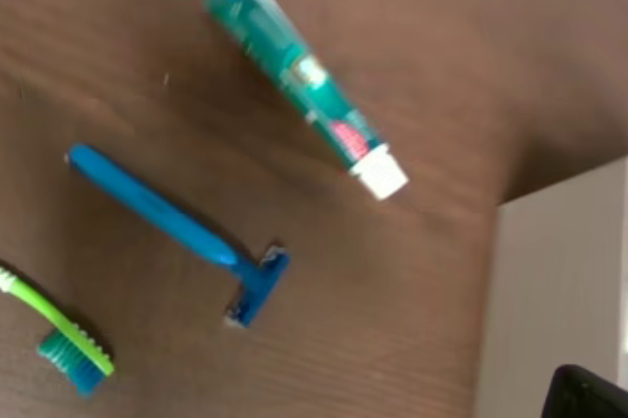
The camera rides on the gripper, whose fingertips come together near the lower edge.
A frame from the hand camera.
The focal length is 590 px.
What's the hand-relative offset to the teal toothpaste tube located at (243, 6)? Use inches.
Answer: Left: 0.2 in; up: 1.0 in; forward: 9.9 in.
